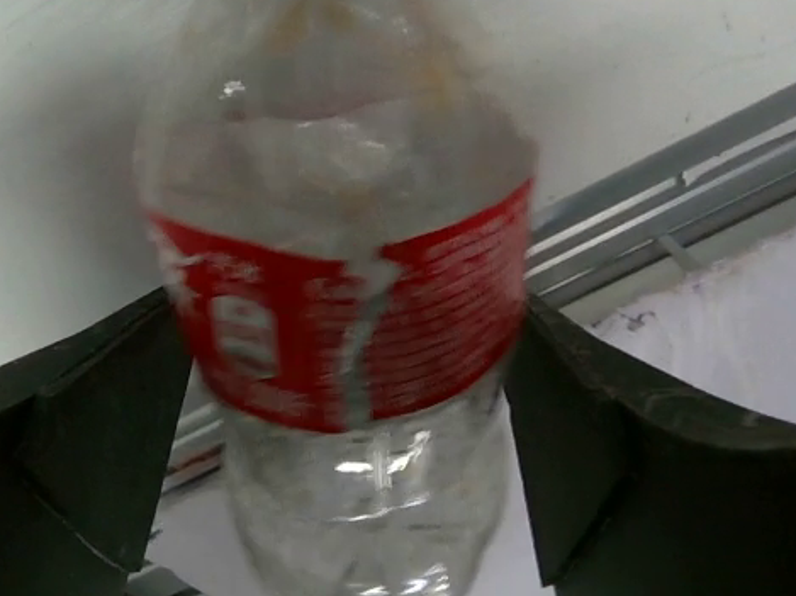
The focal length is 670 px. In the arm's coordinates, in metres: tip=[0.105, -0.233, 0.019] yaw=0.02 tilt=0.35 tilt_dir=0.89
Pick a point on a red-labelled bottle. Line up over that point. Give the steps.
Red-labelled bottle: at (336, 168)
Going straight down, the gripper lands at: (343, 300)
Gap right in the image ≈ -0.005 m
Gap up in the image ≈ 0.050 m
Image right, in the arm's axes = (cos(yaw), sin(yaw)) = (cos(0.02), sin(0.02)) = (1.000, 0.020)
Image up, in the arm's axes = (-sin(yaw), cos(yaw)) = (-0.020, 1.000)
Move = gap right × image right + gap up × image up = -0.005 × (1.000, 0.020) + 0.050 × (-0.020, 1.000) = (-0.006, 0.050) m
New position = tip + move = (0.105, -0.233) + (-0.006, 0.050) = (0.099, -0.183) m
Distance to move = √((-0.006)² + 0.050²) = 0.050 m
Lined up to begin with (within 0.02 m)? 0.050 ≥ 0.02, so no
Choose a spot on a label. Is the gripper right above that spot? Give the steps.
Label: at (314, 345)
Going straight down, the gripper lands at: (343, 300)
Gap right in the image ≈ -0.011 m
Gap up in the image ≈ 0.026 m (measured parallel to the ground, though from here the point appears below the landing spot)
Image right, in the arm's axes = (cos(yaw), sin(yaw)) = (cos(0.02), sin(0.02)) = (1.000, 0.020)
Image up, in the arm's axes = (-sin(yaw), cos(yaw)) = (-0.020, 1.000)
Move = gap right × image right + gap up × image up = -0.011 × (1.000, 0.020) + 0.026 × (-0.020, 1.000) = (-0.012, 0.026) m
New position = tip + move = (0.105, -0.233) + (-0.012, 0.026) = (0.093, -0.207) m
Distance to move = √((-0.012)² + 0.026²) = 0.029 m
Lined up (within 0.02 m)? 0.029 ≥ 0.02, so no
